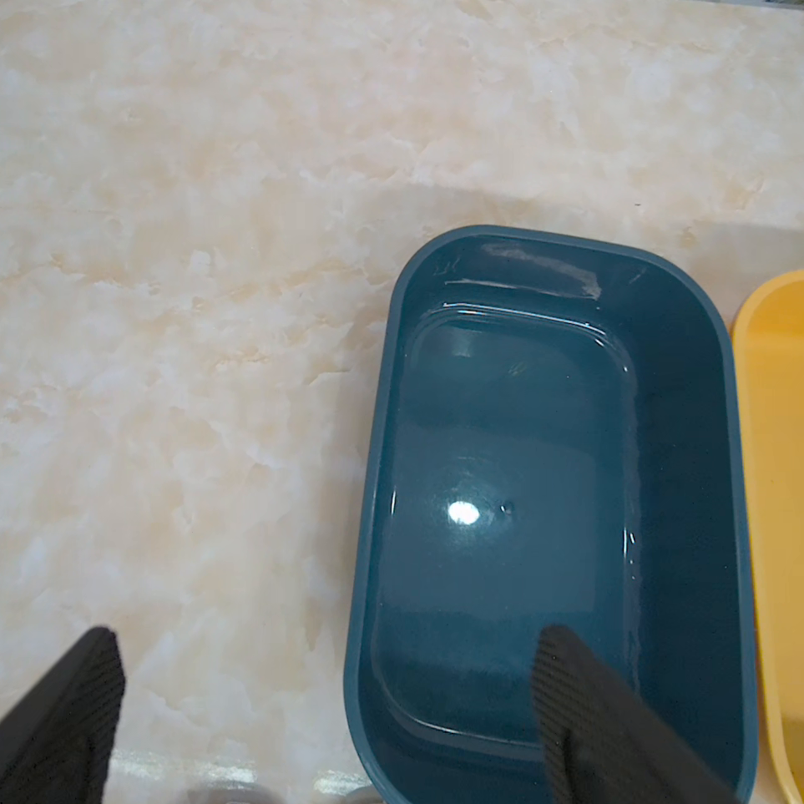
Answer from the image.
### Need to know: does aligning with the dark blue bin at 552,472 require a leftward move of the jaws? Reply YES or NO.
NO

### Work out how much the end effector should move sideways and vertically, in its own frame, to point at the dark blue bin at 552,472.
12.1 centimetres to the right, then 11.0 centimetres down

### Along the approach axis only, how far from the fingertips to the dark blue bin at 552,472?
18.4 centimetres

